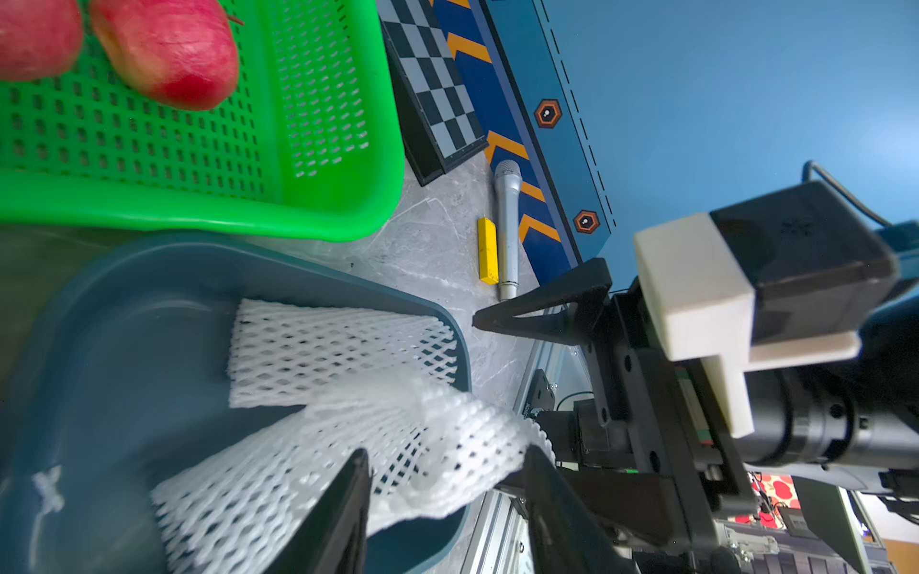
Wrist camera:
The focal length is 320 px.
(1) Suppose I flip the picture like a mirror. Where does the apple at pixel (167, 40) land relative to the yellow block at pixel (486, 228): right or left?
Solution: right
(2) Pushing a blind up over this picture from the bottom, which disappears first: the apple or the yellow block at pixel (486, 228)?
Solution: the yellow block
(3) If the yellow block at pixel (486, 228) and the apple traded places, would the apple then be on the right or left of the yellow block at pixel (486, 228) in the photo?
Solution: right
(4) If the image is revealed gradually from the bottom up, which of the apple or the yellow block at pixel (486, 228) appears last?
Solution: the apple
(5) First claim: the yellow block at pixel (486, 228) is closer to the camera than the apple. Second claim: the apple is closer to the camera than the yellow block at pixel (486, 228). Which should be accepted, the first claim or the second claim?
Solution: the second claim
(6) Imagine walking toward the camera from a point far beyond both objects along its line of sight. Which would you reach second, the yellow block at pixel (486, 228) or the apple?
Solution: the apple
